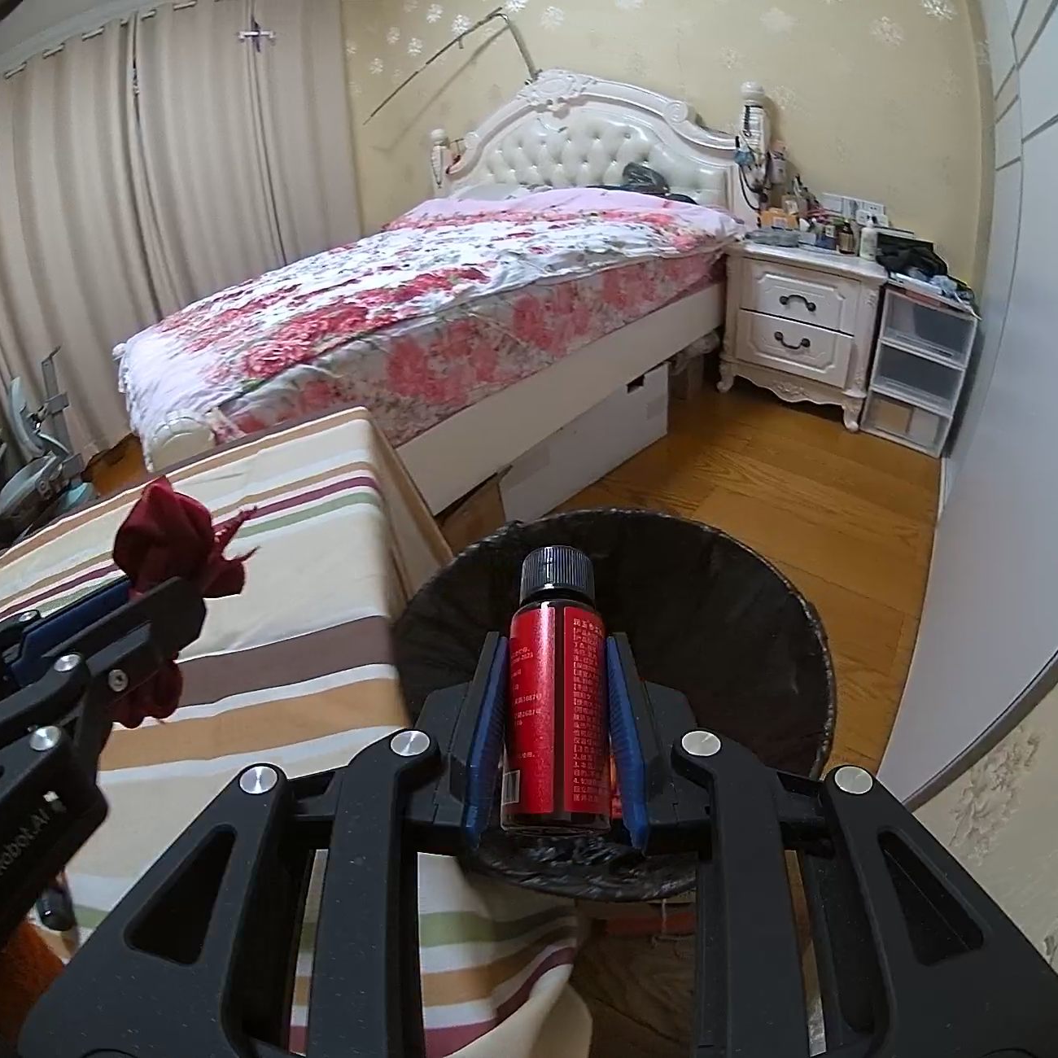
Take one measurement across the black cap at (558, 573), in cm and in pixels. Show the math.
True size ~ 1.8 cm
Edge pixels: (521, 575), (592, 572)
Apparent size = sqrt((592 - 521)**2 + (575 - 572)**2) = 71 px
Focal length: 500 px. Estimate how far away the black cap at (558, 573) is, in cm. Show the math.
Depth = focal length * true size / apparent size = 500 * 1.8 / 71 = 12.7 cm
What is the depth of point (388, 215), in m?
2.758
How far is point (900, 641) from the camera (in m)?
0.861
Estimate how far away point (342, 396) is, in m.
0.670
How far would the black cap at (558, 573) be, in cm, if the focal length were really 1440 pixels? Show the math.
Depth = focal length * true size / apparent size = 1440 * 1.8 / 71 = 36.5 cm
